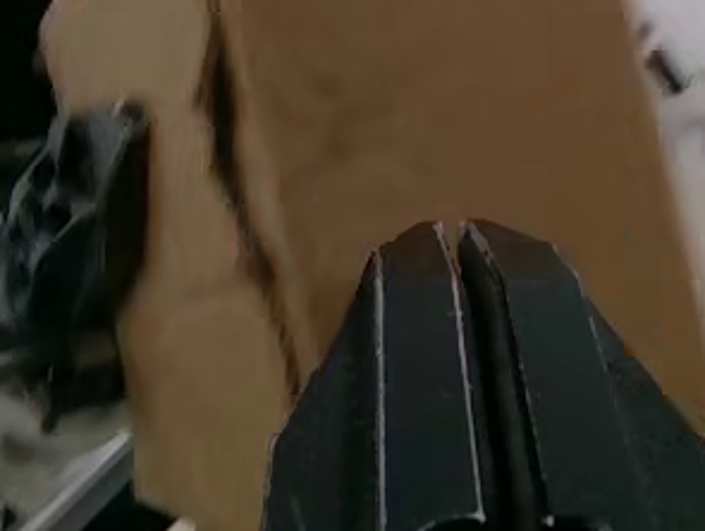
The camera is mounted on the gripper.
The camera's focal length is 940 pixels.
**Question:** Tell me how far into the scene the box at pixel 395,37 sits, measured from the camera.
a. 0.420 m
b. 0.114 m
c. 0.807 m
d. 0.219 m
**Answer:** b.

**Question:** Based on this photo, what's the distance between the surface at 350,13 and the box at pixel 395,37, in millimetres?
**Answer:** 6 mm

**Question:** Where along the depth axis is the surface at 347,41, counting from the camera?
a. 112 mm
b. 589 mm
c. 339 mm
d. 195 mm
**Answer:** a.

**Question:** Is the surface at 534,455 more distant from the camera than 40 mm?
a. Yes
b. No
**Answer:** a.

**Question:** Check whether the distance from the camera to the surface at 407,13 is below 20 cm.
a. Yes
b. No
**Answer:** a.

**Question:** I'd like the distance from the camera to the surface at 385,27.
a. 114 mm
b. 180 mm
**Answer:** a.

